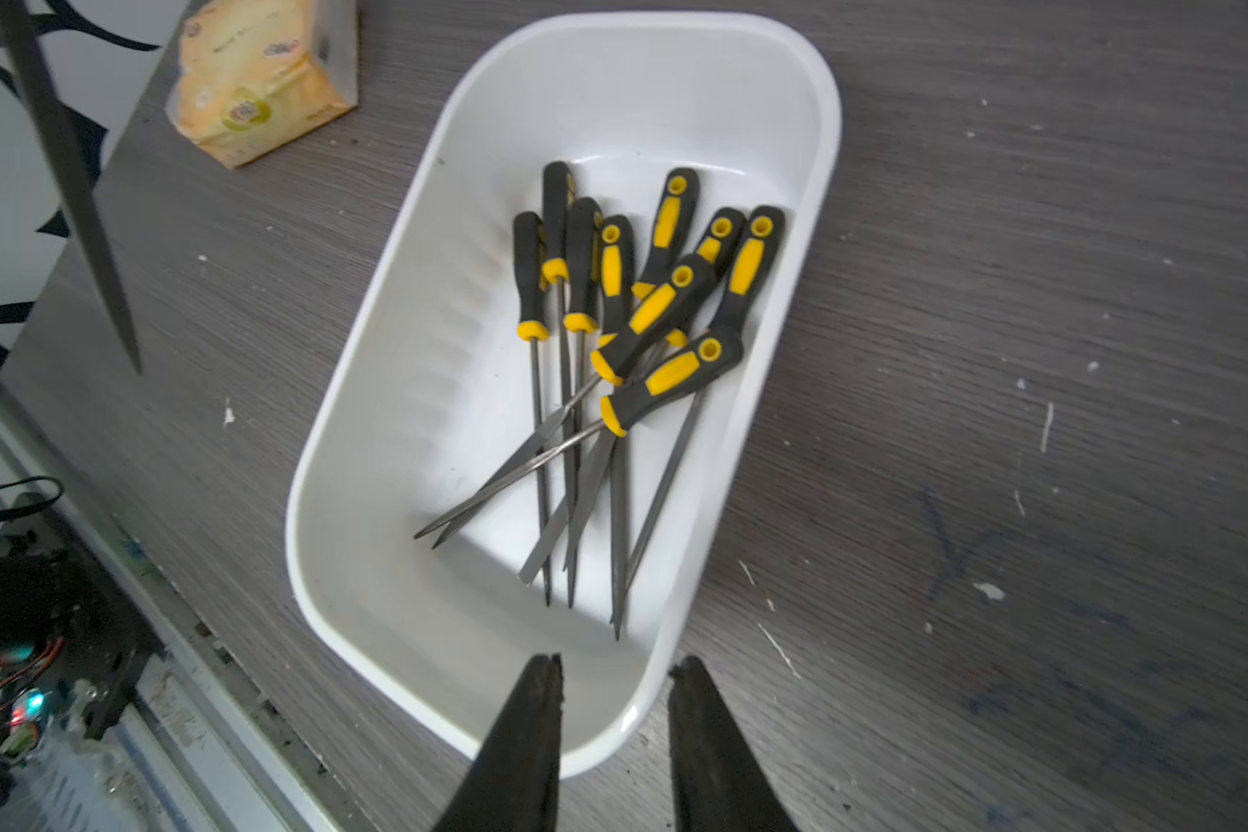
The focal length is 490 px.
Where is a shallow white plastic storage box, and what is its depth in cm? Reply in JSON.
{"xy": [631, 95], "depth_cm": 21.2}
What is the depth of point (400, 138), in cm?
32.3
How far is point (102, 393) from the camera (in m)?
0.387
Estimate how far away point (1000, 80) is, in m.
0.195
